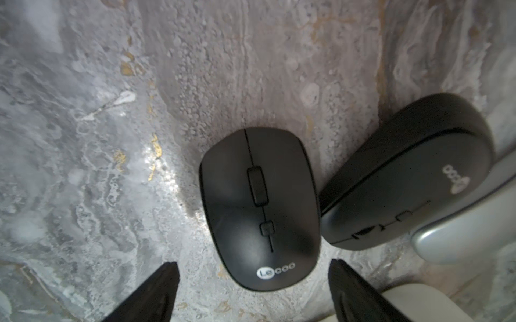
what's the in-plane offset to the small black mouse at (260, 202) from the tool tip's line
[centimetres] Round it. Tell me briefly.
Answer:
0 centimeters right and 4 centimeters up, then it's aligned.
